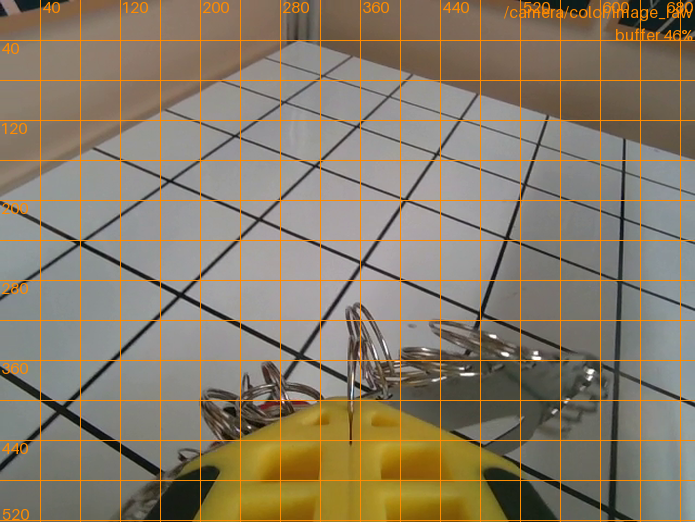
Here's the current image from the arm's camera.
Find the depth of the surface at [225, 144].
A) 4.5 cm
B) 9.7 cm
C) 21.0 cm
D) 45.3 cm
D
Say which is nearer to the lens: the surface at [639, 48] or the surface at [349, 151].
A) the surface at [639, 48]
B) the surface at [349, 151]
B
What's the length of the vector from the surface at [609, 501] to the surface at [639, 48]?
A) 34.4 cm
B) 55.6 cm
B
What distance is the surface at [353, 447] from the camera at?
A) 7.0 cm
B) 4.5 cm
A
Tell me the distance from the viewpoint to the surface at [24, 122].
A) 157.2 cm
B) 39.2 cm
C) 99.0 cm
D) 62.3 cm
B
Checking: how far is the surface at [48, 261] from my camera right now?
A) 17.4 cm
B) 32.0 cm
B
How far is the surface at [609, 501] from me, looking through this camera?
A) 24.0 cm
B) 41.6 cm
A
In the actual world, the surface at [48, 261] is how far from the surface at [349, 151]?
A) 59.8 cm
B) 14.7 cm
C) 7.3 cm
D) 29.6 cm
D
